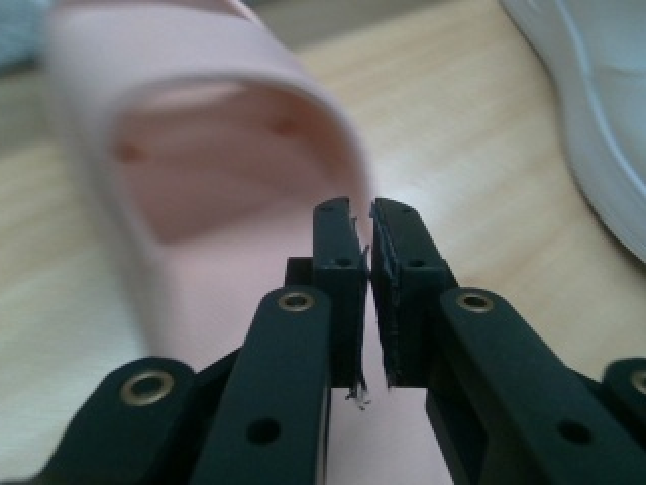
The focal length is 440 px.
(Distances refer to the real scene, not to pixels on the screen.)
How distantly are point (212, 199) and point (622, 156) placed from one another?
199mm

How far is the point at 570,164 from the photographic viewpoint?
245mm

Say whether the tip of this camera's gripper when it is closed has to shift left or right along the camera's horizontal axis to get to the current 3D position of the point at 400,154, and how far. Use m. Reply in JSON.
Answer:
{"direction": "right", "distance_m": 0.028}

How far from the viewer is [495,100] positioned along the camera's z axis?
25.9cm

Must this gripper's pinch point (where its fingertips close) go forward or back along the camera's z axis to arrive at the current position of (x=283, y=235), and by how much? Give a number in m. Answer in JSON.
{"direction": "forward", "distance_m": 0.076}

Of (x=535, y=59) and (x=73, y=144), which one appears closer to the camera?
(x=73, y=144)

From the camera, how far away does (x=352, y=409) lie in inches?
6.49

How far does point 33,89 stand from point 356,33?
0.17m

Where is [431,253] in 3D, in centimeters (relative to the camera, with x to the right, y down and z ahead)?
(2.1, 0.2, 8.3)

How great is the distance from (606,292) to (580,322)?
26 millimetres

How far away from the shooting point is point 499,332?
65 millimetres

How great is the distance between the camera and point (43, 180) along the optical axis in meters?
0.18

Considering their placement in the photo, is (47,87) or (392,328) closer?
(392,328)

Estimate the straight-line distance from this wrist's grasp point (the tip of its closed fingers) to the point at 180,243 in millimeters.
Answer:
99

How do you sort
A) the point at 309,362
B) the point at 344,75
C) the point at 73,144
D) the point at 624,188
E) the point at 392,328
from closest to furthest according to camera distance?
the point at 309,362
the point at 392,328
the point at 73,144
the point at 624,188
the point at 344,75

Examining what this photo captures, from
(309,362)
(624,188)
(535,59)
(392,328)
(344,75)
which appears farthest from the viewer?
(535,59)

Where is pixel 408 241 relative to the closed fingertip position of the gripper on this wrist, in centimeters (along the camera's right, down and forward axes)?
(0.5, -0.2, -2.4)

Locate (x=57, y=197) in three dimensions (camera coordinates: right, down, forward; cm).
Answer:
(-10.9, -1.9, 18.2)

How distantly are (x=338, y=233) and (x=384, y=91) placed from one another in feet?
0.58

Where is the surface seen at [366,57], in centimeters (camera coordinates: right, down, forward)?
(2.5, -10.8, 25.4)

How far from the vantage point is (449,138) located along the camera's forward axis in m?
0.24

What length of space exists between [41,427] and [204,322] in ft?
0.20

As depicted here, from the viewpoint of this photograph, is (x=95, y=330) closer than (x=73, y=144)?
Yes

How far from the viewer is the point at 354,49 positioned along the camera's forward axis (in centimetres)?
25.6

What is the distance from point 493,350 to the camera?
2.41 inches

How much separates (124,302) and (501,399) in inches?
5.95

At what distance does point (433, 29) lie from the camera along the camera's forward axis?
27.8cm
